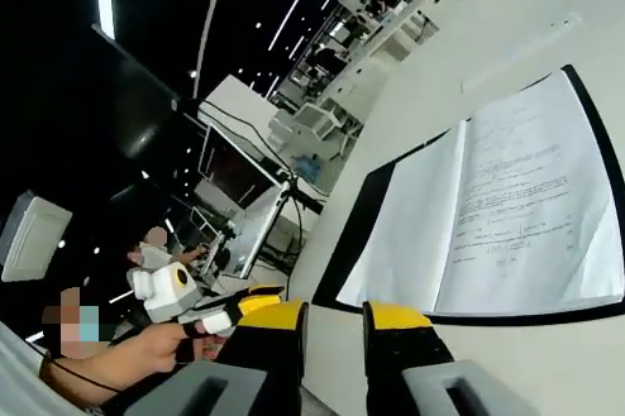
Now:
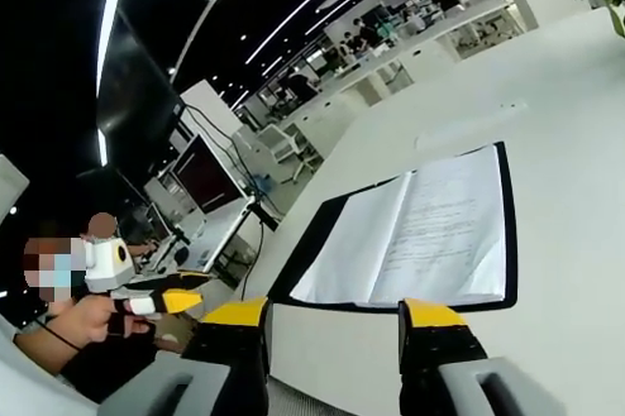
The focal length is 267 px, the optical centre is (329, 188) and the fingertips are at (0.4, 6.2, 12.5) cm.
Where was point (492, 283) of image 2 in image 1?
[611, 278]
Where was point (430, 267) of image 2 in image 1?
[517, 255]
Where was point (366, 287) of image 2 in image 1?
[430, 289]
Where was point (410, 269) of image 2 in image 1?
[488, 260]
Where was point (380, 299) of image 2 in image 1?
[450, 305]
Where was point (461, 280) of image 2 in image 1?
[565, 274]
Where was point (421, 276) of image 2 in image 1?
[506, 269]
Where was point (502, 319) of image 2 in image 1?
[623, 330]
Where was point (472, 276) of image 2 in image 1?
[581, 267]
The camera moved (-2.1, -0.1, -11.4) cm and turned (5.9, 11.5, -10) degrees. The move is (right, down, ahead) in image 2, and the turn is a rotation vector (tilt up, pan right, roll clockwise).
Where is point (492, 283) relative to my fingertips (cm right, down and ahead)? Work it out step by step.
In image 1: (611, 278)
Lens distortion: too large to triangulate
Depth by eye ~ 23.8 cm
Right of the camera ~ 17.7 cm
Down from the camera ~ 10.4 cm
Offset = (right, down, depth) - fingertips = (17.7, 10.4, 23.8) - (0.4, 6.2, 12.5) = (17.3, 4.2, 11.3) cm
Between the fingers? no
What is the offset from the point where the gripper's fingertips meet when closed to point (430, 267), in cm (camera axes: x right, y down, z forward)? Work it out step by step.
In image 1: (517, 255)
Lens distortion: too large to triangulate
Depth by eye ~ 32.0 cm
Right of the camera ~ 13.2 cm
Down from the camera ~ 10.3 cm
Offset = (right, down, depth) - fingertips = (13.2, 10.3, 32.0) - (0.4, 6.2, 12.5) = (12.8, 4.1, 19.5) cm
Between the fingers? no
